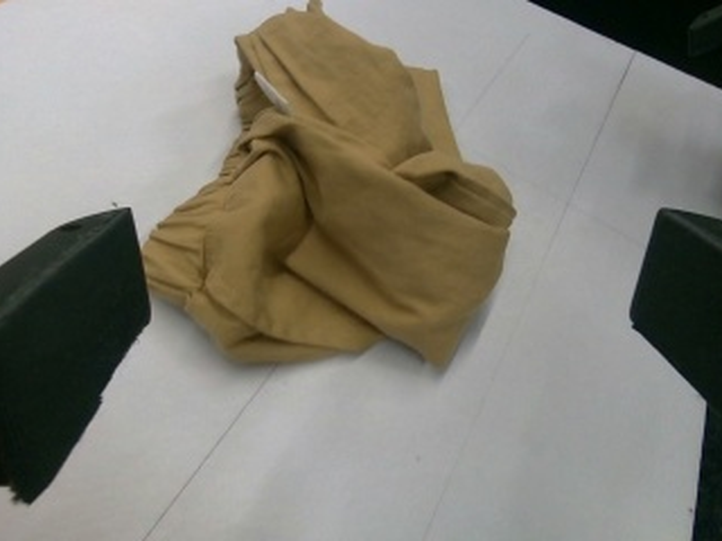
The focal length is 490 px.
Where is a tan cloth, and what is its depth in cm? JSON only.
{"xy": [332, 249], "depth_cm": 23.9}
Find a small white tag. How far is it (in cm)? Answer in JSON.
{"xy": [280, 102], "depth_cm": 22.1}
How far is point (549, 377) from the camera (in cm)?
25.2
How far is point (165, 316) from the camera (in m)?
0.23
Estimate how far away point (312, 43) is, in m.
0.24
